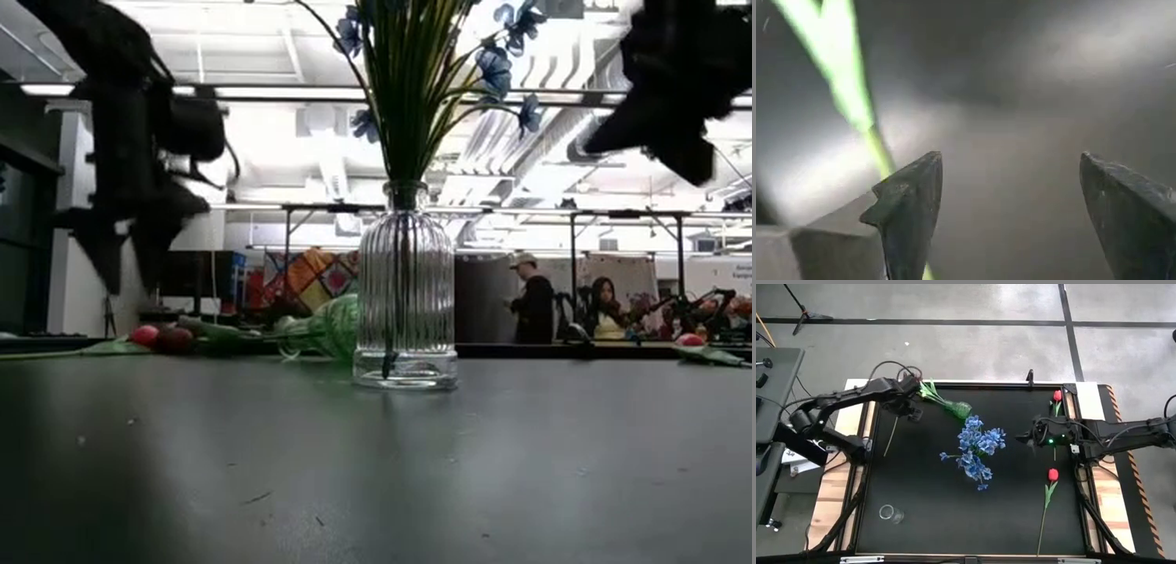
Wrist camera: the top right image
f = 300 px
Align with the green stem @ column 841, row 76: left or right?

Confirmed: left.

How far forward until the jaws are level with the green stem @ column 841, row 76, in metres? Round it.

0.08 metres along the approach axis.

